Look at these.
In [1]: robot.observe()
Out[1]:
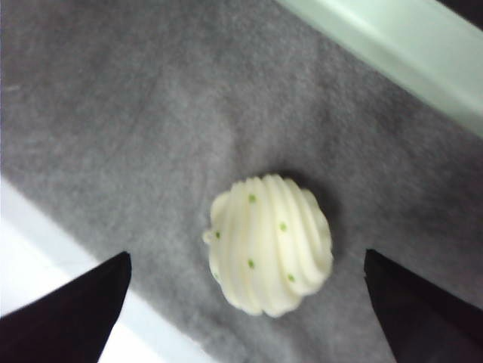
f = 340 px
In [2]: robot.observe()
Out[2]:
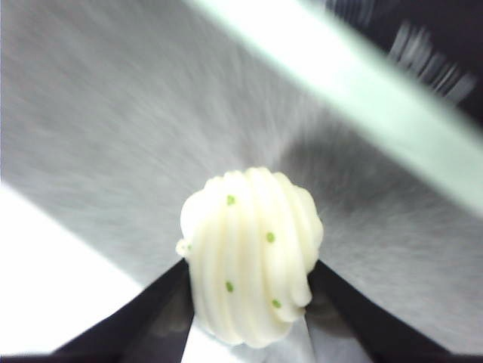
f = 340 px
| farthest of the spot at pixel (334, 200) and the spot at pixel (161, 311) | the spot at pixel (334, 200) |
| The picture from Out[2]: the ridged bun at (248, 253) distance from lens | 0.098 m |
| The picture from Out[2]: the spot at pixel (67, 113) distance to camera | 0.201 m |
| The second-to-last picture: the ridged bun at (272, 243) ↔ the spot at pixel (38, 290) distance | 0.137 m |
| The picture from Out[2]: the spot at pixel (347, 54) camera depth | 0.119 m |
